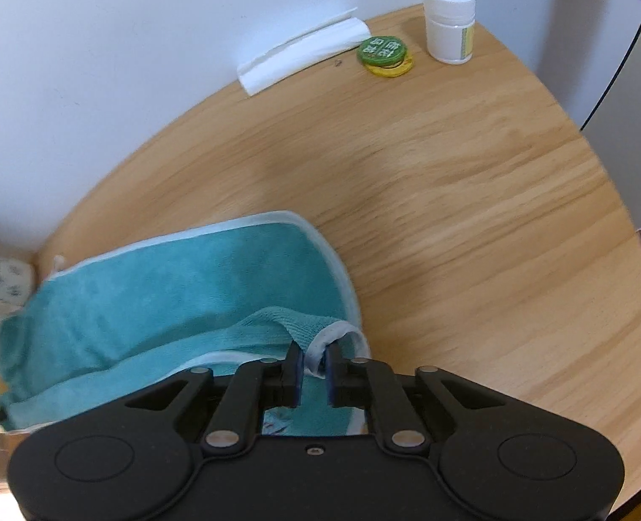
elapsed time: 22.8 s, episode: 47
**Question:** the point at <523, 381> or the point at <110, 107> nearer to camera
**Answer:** the point at <523, 381>

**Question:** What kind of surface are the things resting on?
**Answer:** A light wooden tabletop

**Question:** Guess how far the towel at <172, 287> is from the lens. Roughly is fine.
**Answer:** 9 in

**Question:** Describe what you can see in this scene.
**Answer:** A black gripper reaches over a light wooden table with a curved edge, where a teal cloth with a pale border lies bunched up on the left. Near the far edge are a white rolled or folded item, a small round green and yellow item, and a white bottle. A pale wall is behind the table.

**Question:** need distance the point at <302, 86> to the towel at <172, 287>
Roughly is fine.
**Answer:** 8 in

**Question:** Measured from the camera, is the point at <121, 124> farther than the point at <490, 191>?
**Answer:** yes

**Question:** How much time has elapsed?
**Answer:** 22.8 s

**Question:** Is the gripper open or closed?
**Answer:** The gripper looks nearly closed, with just a narrow gap between its fingers.

